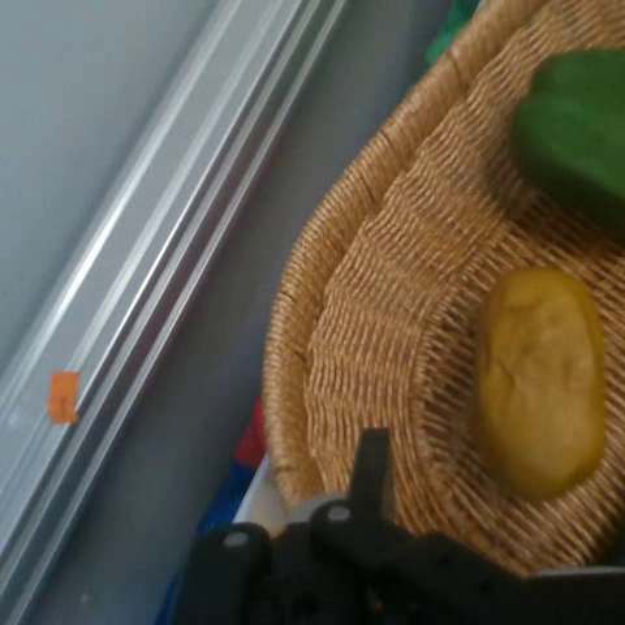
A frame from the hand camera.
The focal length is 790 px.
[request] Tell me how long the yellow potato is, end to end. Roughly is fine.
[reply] At its longest, the yellow potato measures roughly 96 millimeters.
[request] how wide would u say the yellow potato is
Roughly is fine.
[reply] The width across the yellow potato works out to 52 millimeters.
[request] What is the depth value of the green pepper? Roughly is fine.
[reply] The camera is separated from the green pepper by 327 millimeters.
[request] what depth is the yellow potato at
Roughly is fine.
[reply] The yellow potato is at a depth of 316 millimeters.
